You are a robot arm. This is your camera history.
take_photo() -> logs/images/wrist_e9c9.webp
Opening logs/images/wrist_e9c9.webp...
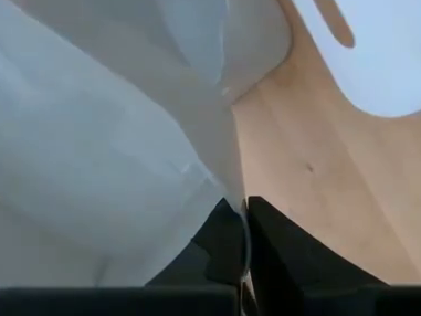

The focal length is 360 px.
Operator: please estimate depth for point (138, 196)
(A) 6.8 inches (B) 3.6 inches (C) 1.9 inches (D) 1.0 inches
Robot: A
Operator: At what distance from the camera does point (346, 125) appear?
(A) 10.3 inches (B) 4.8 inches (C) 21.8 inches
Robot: A
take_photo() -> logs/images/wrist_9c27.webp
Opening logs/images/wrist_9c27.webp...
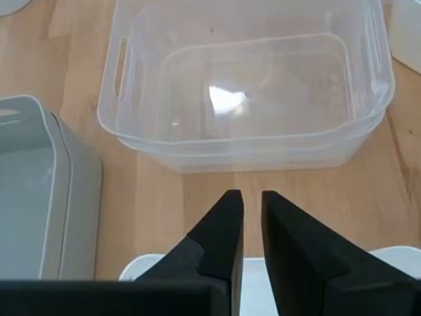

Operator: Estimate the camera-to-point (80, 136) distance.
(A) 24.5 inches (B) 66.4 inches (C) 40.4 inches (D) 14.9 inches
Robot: D
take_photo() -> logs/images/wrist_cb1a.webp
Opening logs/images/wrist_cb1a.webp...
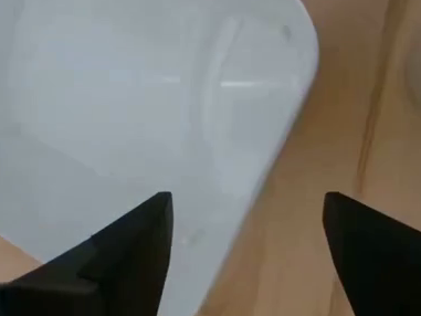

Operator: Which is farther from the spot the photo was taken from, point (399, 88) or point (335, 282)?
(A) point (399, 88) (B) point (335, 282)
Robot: B
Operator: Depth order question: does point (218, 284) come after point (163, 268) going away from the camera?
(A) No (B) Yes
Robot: B
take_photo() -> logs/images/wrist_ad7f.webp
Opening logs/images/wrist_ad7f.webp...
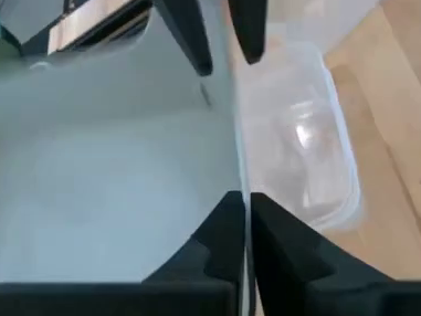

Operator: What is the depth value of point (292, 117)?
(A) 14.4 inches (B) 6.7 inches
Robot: A
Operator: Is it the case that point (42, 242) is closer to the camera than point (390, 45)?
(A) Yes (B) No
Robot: A
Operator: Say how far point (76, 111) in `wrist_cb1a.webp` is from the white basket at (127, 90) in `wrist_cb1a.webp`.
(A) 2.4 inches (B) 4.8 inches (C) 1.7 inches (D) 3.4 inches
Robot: C
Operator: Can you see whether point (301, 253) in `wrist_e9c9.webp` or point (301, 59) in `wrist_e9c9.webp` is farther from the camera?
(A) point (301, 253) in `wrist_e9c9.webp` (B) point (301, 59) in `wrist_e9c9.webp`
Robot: B
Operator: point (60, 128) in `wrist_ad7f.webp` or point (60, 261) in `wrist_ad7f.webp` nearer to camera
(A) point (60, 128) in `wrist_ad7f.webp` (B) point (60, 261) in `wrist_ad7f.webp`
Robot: B
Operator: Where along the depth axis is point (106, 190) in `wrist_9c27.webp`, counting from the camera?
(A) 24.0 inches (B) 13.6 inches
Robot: B
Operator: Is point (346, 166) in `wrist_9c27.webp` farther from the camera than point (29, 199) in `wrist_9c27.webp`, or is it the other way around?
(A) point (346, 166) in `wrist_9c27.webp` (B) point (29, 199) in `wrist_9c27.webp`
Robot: B
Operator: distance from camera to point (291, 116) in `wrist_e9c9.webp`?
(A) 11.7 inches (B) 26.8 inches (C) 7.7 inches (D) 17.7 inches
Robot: A
